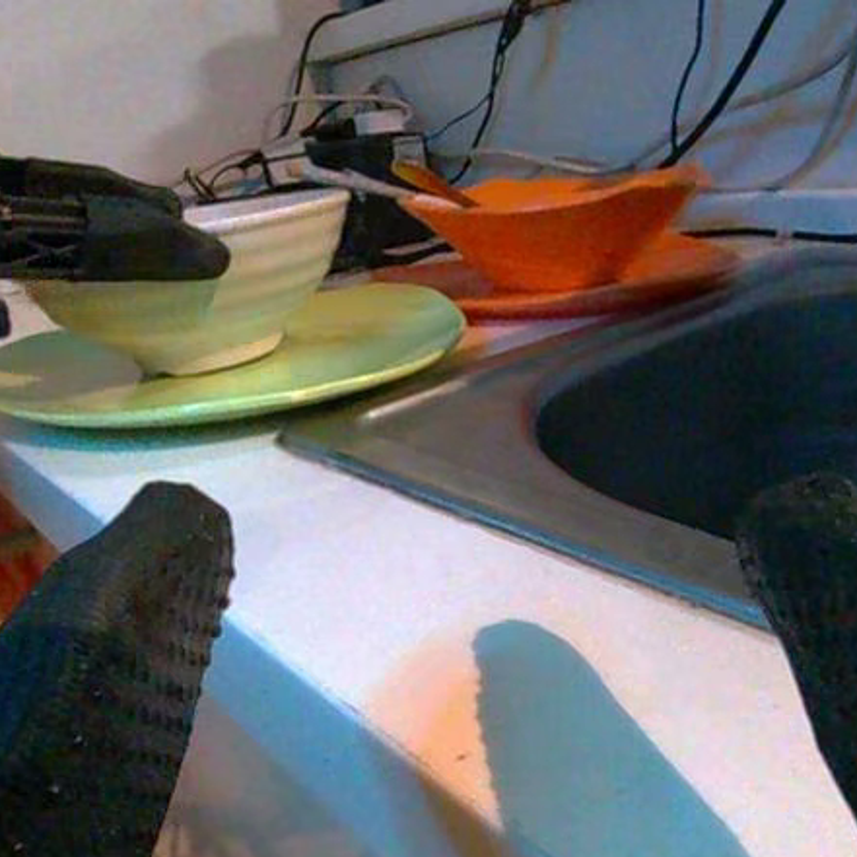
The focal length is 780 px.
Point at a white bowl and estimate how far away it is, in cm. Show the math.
Location: (181, 329)
Opposite edges: (97, 341), (341, 230)
Apparent size = √((341 - 97)² + (341 - 230)²) = 268 px
True size ≈ 10.6 cm
Depth = focal length · true size / apparent size = 780 · 10.6 / 268 = 30.9 cm
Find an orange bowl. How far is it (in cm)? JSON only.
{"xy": [545, 234], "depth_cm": 42.0}
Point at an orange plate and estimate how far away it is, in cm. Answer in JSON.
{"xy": [669, 257], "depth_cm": 45.9}
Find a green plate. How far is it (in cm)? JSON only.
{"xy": [358, 339], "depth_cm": 35.9}
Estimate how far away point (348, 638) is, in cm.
16.4
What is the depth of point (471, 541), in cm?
19.4
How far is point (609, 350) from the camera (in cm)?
35.2
